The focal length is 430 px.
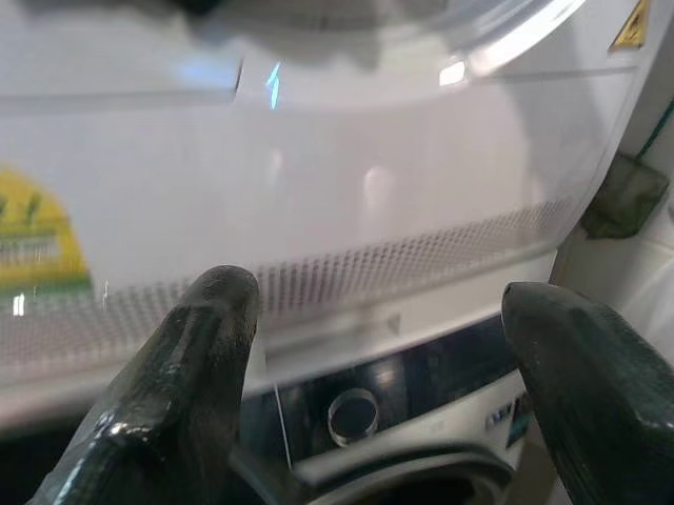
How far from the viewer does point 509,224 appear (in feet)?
1.118

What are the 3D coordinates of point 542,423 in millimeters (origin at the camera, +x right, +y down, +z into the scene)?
(40, 34, 84)

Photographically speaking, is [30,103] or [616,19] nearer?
[30,103]

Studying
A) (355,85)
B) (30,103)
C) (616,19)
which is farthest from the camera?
(616,19)

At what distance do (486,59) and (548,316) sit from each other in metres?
0.211

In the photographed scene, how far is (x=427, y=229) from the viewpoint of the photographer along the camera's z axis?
29.8 cm

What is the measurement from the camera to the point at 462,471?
0.446 m

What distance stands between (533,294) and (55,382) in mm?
267

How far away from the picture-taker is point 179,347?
0.213ft

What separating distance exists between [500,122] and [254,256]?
17.6 centimetres

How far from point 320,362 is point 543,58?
264 mm

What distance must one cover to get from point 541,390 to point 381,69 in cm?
18.6

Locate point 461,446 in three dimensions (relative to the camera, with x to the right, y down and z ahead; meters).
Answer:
(0.125, 0.205, 0.446)

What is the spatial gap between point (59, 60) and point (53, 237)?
0.076m

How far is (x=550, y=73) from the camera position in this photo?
0.886ft

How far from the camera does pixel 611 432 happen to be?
0.199 ft

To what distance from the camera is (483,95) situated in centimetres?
25.2

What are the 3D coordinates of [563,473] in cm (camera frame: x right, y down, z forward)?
(4.0, 4.0, 7.5)

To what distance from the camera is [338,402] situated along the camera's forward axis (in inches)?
14.04

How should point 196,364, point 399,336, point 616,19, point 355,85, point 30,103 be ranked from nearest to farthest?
point 196,364
point 30,103
point 355,85
point 616,19
point 399,336

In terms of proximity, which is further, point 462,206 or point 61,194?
point 462,206

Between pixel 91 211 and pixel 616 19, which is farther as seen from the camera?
pixel 616 19

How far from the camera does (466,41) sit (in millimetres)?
243
